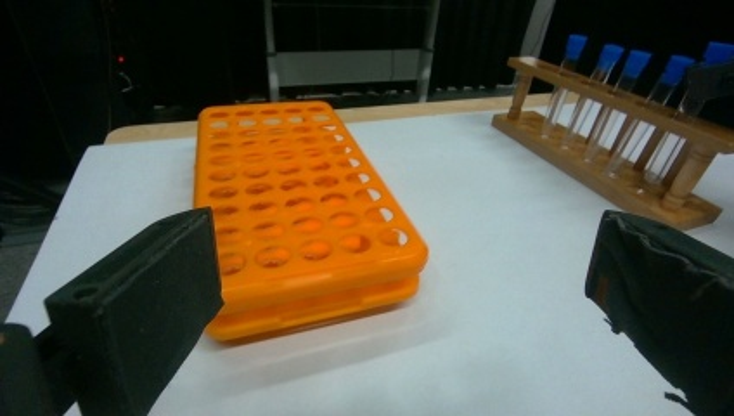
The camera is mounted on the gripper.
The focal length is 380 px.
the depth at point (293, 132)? 32.3 cm
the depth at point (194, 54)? 157.4 cm
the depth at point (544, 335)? 22.5 cm
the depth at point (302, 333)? 21.6 cm
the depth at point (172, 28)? 155.5 cm
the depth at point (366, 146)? 41.9 cm
